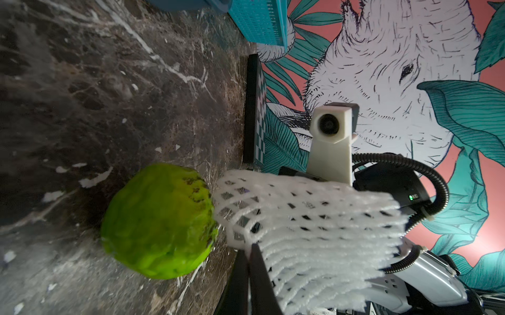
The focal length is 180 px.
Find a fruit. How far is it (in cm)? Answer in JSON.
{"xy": [158, 224], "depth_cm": 10.1}
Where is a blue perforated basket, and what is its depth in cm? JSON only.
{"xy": [260, 16], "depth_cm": 32.4}
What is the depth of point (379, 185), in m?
0.21
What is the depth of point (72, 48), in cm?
10.4
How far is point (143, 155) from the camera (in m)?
0.15
